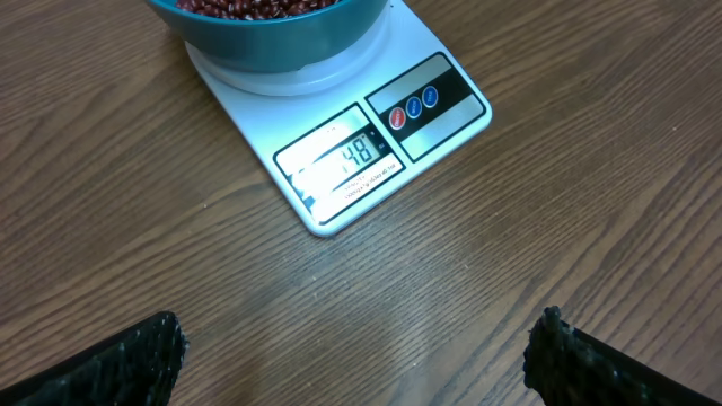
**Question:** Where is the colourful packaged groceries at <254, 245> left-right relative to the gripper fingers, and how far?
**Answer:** I'd need a view that shows the colourful packaged groceries, and this one doesn't.

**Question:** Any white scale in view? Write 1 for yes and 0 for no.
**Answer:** 1

